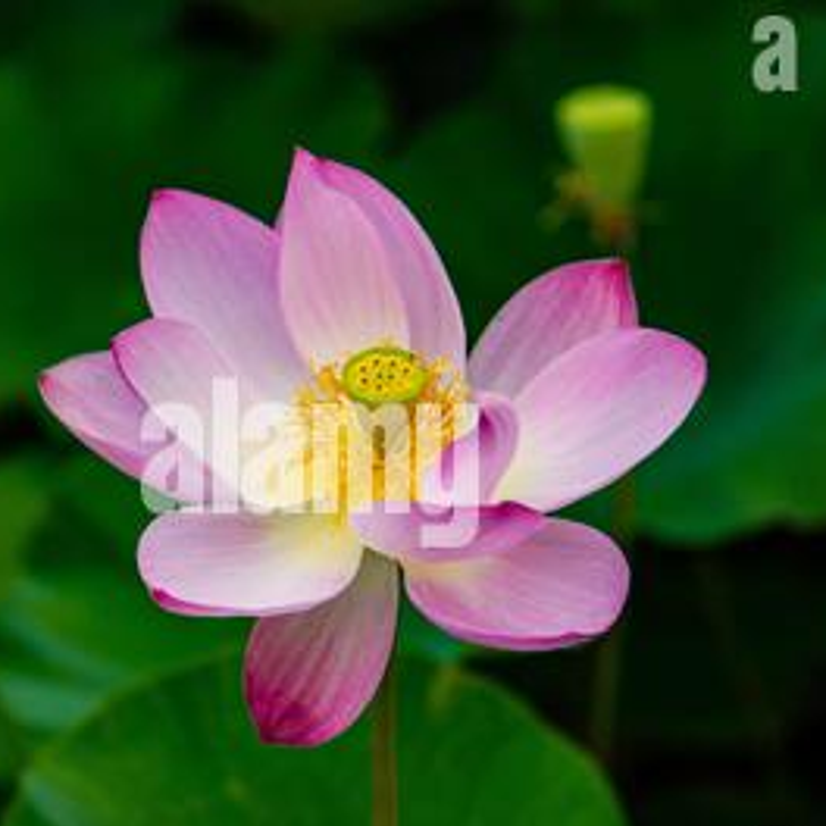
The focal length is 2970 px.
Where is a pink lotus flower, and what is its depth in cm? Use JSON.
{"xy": [348, 364], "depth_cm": 88.9}
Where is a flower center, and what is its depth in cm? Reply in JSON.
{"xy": [373, 427], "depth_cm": 89.2}
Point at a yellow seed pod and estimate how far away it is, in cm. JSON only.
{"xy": [608, 142], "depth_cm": 115.3}
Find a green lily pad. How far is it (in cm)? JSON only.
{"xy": [298, 821], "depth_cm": 104.5}
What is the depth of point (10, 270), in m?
1.465
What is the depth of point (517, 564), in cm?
85.4
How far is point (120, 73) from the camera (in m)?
1.468
